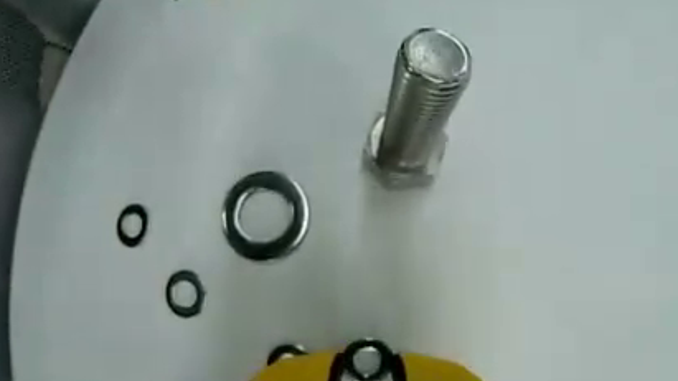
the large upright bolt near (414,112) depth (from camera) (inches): 3.6
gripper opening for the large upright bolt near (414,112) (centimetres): 1.8
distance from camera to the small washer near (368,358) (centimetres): 12.1
